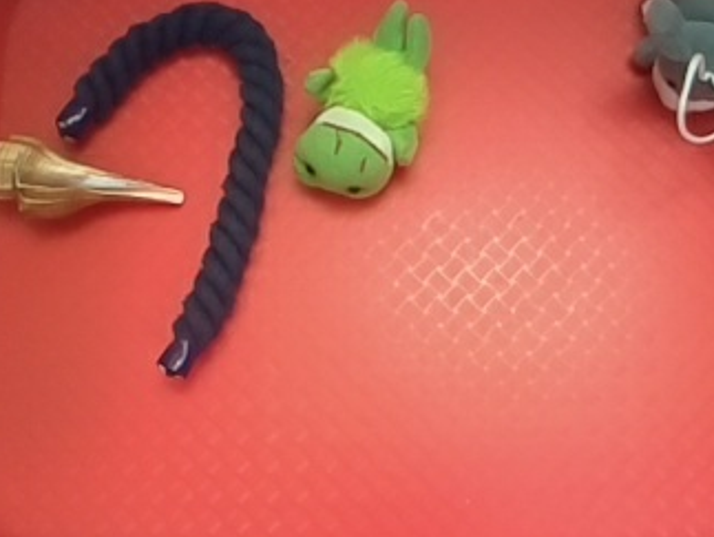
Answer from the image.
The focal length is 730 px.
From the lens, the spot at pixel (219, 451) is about 29 centimeters away.
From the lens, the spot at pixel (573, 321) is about 29 centimeters away.
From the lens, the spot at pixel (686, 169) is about 30 centimeters away.
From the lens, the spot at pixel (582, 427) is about 27 centimeters away.
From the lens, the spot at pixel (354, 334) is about 29 centimeters away.
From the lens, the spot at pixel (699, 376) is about 27 centimeters away.
